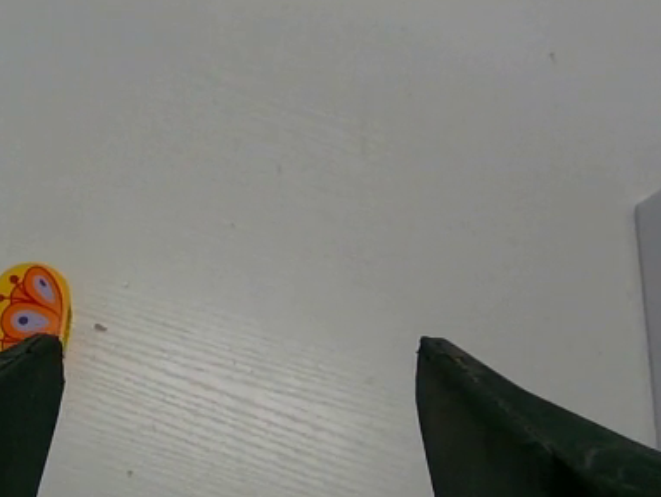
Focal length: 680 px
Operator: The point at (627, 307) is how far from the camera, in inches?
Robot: About 19 in.
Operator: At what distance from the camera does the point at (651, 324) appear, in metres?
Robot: About 0.48 m.
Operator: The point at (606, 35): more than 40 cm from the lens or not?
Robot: Yes.
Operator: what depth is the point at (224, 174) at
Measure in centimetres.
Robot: About 43 cm.
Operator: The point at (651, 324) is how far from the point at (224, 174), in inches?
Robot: About 12 in.
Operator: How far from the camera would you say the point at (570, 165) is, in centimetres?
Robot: About 52 cm.
